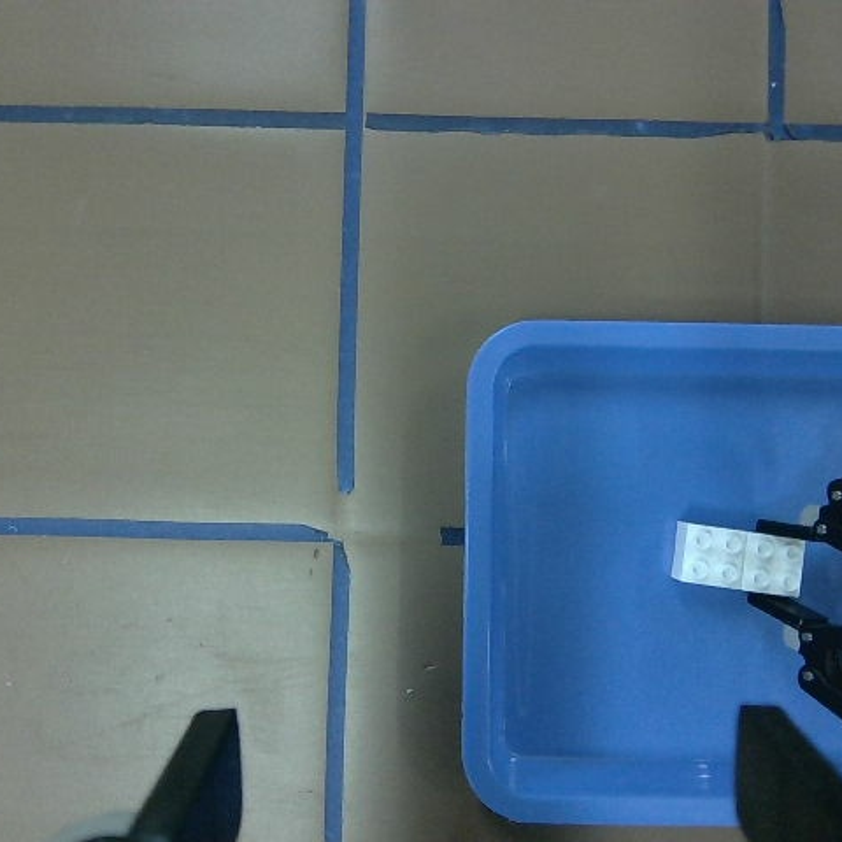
The lateral move that lines the hand up with the white block is 141 millimetres right.
The lateral move that lines the hand up with the blue tray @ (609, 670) is 87 millimetres right.
Ignoring sideways offset, the white block is ahead of the fingertips along the tool axis by 281 millimetres.
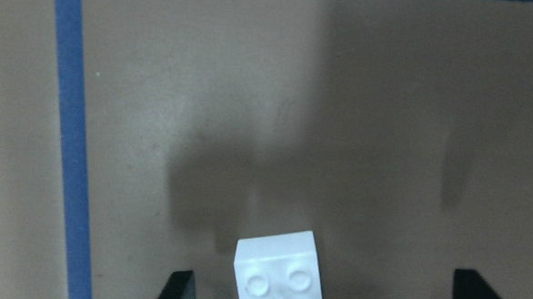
The lateral move that lines the hand up with the white block is 19 millimetres left.
Ignoring sideways offset, the white block is ahead of the fingertips along the tool axis by 7 millimetres.
